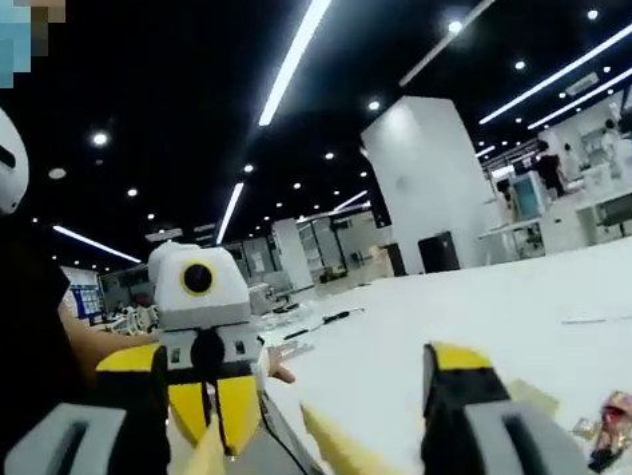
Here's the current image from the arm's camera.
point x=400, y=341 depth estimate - 79.4 centimeters
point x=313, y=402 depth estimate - 57.8 centimeters
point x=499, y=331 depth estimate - 58.1 centimeters
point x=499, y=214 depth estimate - 236.2 centimeters
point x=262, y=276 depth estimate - 544.8 centimeters
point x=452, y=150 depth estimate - 307.3 centimeters
